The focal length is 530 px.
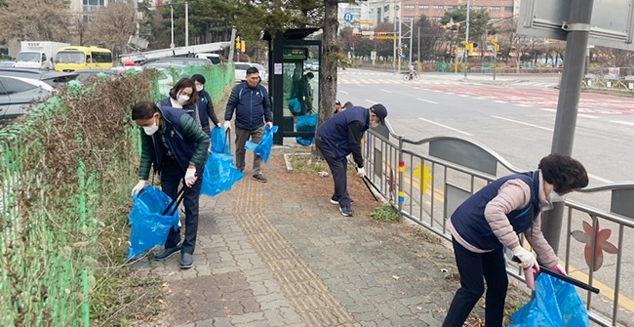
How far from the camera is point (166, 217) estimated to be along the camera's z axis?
4.56 m

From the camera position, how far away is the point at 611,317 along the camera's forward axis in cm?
400

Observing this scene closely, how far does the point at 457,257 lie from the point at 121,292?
255cm

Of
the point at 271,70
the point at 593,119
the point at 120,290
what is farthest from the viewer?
the point at 593,119

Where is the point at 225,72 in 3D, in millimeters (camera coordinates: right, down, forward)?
(-4409, -4385, 25734)

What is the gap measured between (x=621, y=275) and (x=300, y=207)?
3584 millimetres

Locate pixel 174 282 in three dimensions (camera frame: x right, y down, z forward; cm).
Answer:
(-119, 99, 445)

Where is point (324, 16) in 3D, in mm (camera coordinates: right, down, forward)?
(126, -2542, 9188)

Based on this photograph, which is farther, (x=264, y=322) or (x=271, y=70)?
(x=271, y=70)

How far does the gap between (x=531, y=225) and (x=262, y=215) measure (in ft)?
12.4

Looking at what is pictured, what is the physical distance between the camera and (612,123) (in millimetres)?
16875

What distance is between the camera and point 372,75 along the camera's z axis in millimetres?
64062

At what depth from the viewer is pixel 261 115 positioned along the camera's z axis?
8266mm

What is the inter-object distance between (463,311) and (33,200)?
8.42ft

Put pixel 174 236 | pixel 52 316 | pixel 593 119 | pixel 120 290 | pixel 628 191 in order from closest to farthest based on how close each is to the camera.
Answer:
pixel 52 316 < pixel 628 191 < pixel 120 290 < pixel 174 236 < pixel 593 119

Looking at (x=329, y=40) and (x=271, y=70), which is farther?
(x=271, y=70)

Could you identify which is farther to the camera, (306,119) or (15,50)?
(15,50)

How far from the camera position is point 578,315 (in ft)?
10.0

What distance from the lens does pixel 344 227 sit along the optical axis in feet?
19.6

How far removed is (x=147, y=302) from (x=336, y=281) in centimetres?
152

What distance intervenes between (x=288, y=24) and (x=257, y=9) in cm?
83

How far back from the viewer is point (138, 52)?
3894 cm

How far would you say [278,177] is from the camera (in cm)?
850
